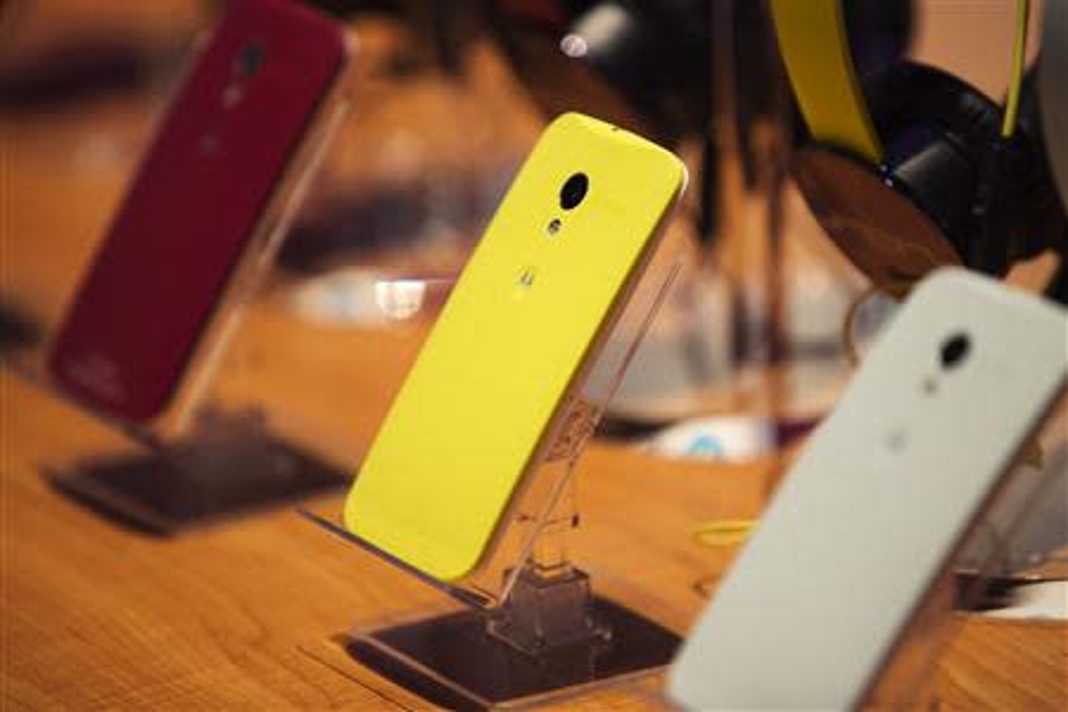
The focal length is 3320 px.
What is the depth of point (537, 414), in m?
0.801
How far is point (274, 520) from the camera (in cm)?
97.1
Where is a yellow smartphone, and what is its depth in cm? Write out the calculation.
Pixel: (511, 347)
Edges: (397, 556), (630, 134)
Size in the image = sqrt((630 - 397)^2 + (556 - 134)^2) = 482 px
Actual size ≈ 11.8 cm
Distance from the camera = focal length * actual size / size in the image = 3320 * 11.8 / 482 = 81.3 cm
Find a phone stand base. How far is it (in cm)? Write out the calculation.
Pixel: (200, 478)
Edges: (53, 485), (345, 473)
Size in the image = sqrt((345 - 53)^2 + (485 - 473)^2) = 292 px
Actual size ≈ 8.8 cm
Distance from the camera = focal length * actual size / size in the image = 3320 * 8.8 / 292 = 100.1 cm
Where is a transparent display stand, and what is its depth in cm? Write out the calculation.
Pixel: (193, 428)
Edges: (150, 528), (340, 81)
Size in the image = sqrt((340 - 150)^2 + (528 - 81)^2) = 486 px
Actual size ≈ 14.5 cm
Distance from the camera = focal length * actual size / size in the image = 3320 * 14.5 / 486 = 99.1 cm
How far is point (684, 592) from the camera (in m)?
0.908
